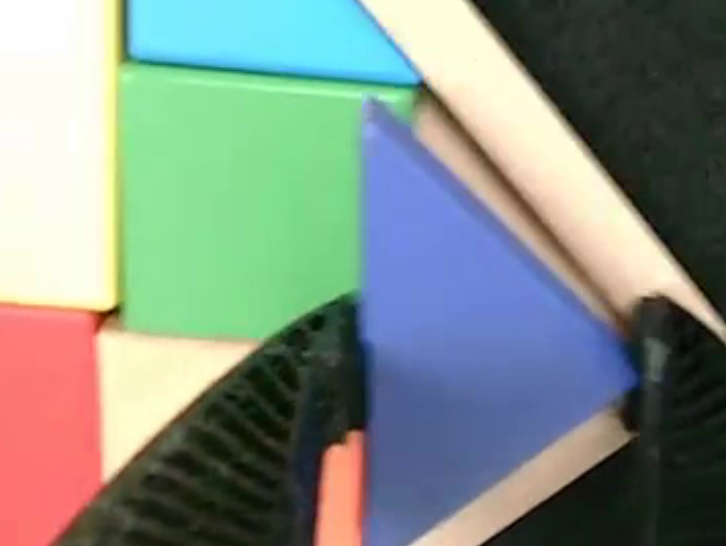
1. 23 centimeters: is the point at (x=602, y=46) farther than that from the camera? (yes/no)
No.
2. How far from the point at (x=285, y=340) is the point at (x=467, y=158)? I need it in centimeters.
3.4 centimeters.
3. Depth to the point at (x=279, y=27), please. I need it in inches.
4.7 inches.
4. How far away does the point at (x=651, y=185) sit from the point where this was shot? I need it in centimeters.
12.9 centimeters.
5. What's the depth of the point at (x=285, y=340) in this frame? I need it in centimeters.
11.9 centimeters.
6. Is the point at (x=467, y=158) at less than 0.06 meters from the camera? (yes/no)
No.
